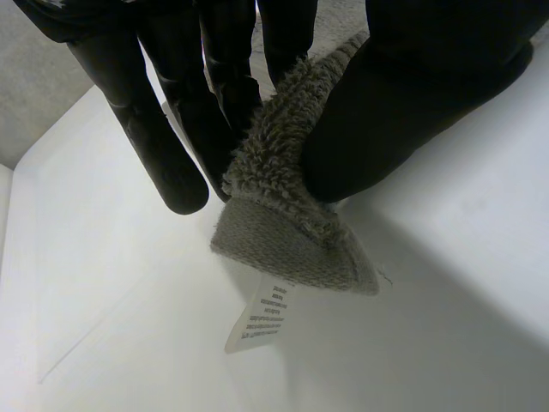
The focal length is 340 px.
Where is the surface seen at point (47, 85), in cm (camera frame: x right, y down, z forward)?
(-40.8, -22.2, 59.8)

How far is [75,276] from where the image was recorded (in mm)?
304

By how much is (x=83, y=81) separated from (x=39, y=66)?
0.07 metres

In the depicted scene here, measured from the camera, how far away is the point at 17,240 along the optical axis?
0.42m

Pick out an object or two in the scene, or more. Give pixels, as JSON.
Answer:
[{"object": "label", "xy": [262, 318]}]

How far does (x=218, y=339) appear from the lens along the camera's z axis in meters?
0.19

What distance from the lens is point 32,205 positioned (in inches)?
18.16

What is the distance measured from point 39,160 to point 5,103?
129mm

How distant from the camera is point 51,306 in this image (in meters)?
0.30

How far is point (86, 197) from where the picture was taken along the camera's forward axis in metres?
0.38

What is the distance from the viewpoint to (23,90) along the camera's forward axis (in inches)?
23.04

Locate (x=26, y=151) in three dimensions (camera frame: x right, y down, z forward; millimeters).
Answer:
(-471, -109, 631)

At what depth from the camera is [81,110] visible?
22.86 inches

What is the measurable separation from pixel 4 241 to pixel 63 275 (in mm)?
208

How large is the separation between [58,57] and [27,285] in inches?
17.31
